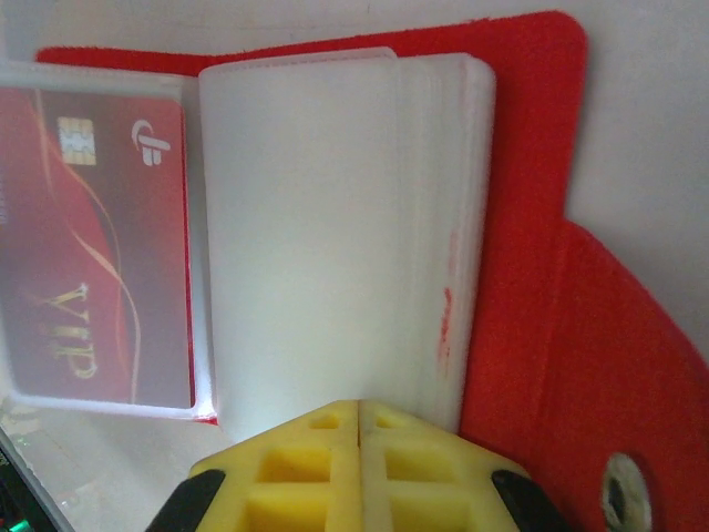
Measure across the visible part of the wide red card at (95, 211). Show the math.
Physical size: about 8.1 cm
Edges: (95, 94), (95, 400)
Size in pixels = 400 - 94 = 306 px
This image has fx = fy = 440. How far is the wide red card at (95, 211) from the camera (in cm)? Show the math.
Distance from the camera = focal length * physical size / size in pixels = 440 * 8.1 / 306 = 11.6 cm
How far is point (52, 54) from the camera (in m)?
0.158
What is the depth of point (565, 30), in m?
0.063
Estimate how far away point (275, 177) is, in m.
0.091
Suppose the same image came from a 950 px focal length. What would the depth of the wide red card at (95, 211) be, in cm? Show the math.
Distance from the camera = focal length * physical size / size in pixels = 950 * 8.1 / 306 = 25.1 cm
